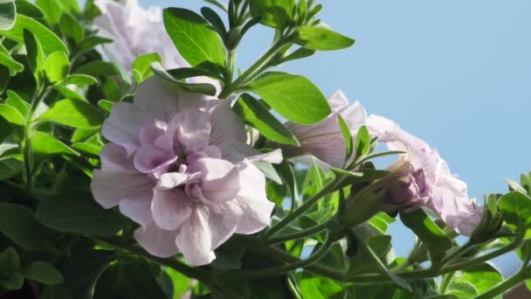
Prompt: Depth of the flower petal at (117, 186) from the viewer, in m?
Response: Depth: 0.415 meters.

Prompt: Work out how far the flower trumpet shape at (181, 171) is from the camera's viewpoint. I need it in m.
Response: Roughly 0.414 meters from the viewpoint.

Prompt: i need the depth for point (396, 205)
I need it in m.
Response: That's 0.464 meters.

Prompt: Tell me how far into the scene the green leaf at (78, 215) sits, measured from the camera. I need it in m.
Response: It's about 0.443 meters away.

